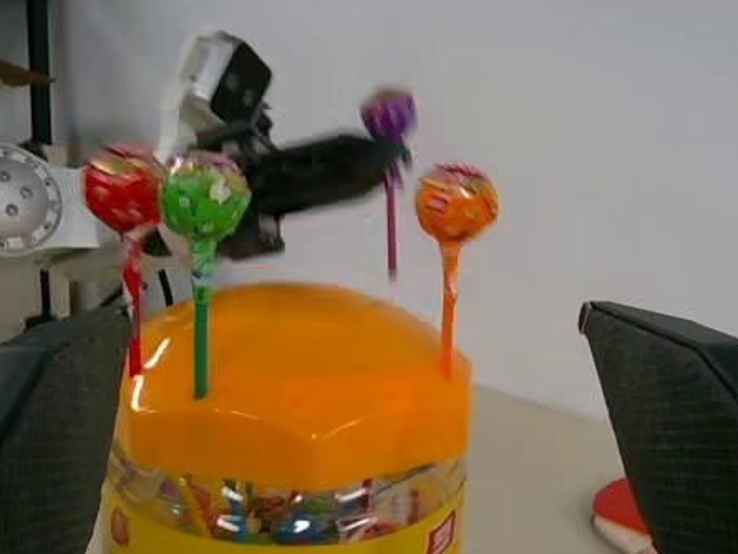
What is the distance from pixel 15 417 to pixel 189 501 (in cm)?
15.0

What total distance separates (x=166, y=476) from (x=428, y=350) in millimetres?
100

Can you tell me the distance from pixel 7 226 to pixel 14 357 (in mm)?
262

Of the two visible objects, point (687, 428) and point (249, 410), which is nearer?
point (687, 428)

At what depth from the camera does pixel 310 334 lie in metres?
0.23

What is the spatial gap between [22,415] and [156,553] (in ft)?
0.54

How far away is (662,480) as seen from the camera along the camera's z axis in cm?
8.1

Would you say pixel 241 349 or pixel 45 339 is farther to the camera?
pixel 241 349

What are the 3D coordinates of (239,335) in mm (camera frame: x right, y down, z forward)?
(-45, 21, 226)

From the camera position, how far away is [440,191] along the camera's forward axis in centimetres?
22.4

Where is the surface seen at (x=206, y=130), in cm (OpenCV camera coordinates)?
(-7.7, -6.9, 30.6)

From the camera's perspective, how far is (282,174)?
0.27 metres

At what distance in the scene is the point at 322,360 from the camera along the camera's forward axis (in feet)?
0.71

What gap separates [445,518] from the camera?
232 mm

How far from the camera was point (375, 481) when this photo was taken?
20.8cm

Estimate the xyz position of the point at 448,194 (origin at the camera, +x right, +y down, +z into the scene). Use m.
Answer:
(0.026, -0.027, 0.223)

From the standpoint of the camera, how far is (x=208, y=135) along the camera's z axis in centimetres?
30.0

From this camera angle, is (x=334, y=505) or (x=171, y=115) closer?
(x=334, y=505)

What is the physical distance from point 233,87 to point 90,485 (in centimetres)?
26.7

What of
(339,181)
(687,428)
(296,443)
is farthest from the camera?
(339,181)

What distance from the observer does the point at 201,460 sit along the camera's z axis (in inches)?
7.80

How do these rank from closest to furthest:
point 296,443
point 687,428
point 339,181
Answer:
point 687,428 → point 296,443 → point 339,181
